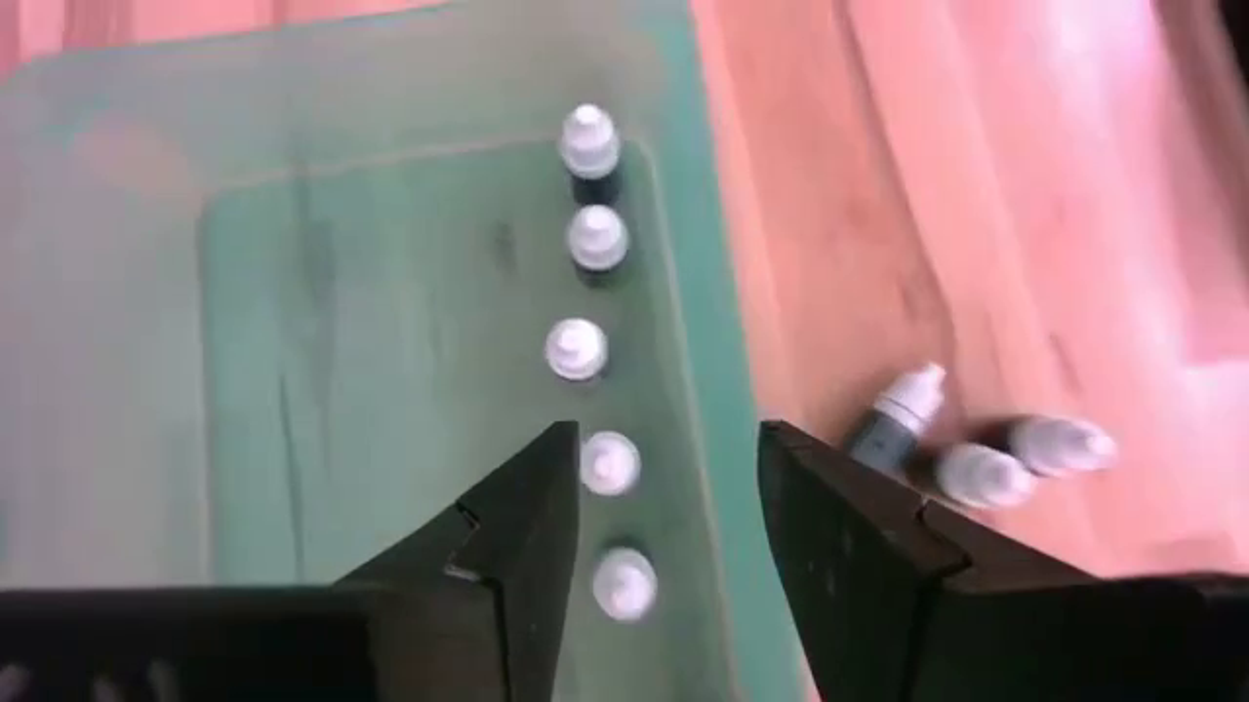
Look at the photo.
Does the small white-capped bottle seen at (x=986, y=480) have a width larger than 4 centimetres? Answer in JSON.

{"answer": false}

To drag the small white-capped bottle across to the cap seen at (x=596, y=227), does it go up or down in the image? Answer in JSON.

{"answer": "up"}

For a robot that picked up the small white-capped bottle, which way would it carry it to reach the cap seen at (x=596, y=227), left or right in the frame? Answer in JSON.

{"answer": "left"}

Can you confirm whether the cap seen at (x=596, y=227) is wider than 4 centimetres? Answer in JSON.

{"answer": false}

